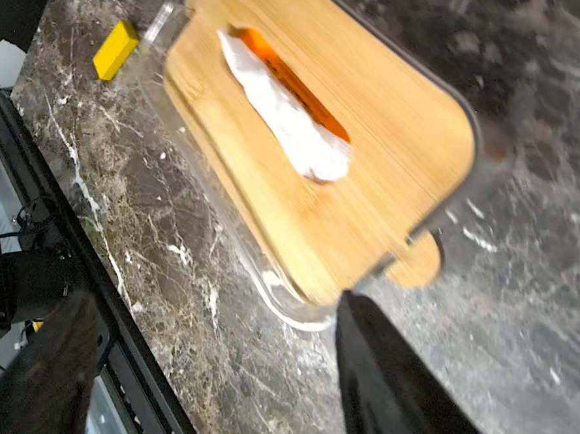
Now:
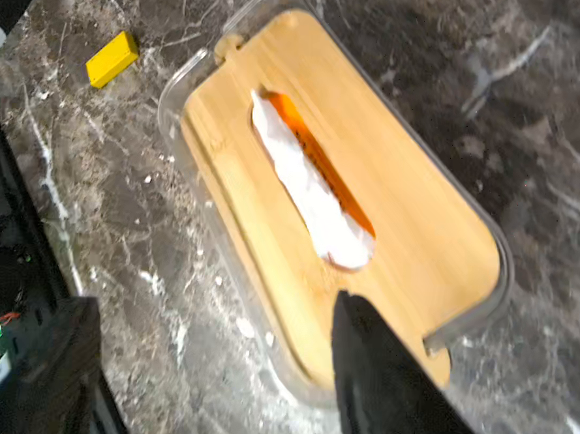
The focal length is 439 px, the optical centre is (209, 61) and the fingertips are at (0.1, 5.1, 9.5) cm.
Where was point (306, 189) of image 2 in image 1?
[276, 109]
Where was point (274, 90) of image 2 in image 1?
[243, 27]
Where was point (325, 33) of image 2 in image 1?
out of view
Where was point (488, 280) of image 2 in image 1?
[465, 154]
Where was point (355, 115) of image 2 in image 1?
[320, 28]
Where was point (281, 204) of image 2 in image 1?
[260, 134]
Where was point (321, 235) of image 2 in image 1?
[297, 151]
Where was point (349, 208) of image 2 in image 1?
[322, 120]
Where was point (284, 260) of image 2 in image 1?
[269, 188]
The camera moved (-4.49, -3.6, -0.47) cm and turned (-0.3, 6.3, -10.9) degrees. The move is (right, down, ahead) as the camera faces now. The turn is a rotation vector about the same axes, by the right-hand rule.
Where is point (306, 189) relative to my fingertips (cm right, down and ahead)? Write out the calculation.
Match in image 1: (276, 109)
Lens distortion: small
With the camera's turn undone = (276, 109) rotated by (0.3, -6.3, 10.9) degrees = (218, 113)
Shift in x = 218 - 306 = -88 px
Pixels from centre = 218 - 209 = 9 px
Depth = (focal length · move right - pixels from centre · move ahead) / shift = (439 · (-4.49) - 9 · (-0.47)) / (-88) = (-1971.11 - (-4.23)) / (-88) = -1966.88 / (-88) = 22.4 cm
Right of the camera ≈ 5.0 cm
Down from the camera ≈ 6.1 cm
From the fingertips = (right, down, depth) - fingertips = (5.0, 6.1, 22.4) - (0.1, 5.1, 9.5) = (4.9, 1.0, 12.9) cm
Between the fingers? no
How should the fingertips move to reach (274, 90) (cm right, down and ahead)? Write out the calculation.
Match in image 1: (243, 27)
Lens distortion: small
With the camera's turn undone = (243, 27) rotated by (0.3, -6.3, 10.9) degrees = (201, 27)
Shift in x = 201 - 274 = -73 px
Pixels from centre = 201 - 209 = -8 px
Depth = (focal length · move right - pixels from centre · move ahead) / shift = (439 · (-4.49) - (-8) · (-0.47)) / (-73) = (-1971.11 - 3.76) / (-73) = -1974.87 / (-73) = 27.1 cm
Right of the camera = (x - centre x) · depth / focal length = (274 - 209) · 27.1 / 439 = 4.0 cm
Down from the camera = (y - centre y) · depth / focal length = (90 - 61) · 27.1 / 439 = 1.8 cm
From the fingertips = (right, down, depth) - fingertips = (4.0, 1.8, 27.1) - (0.1, 5.1, 9.5) = (3.9, -3.3, 17.6) cm
Between the fingers? no
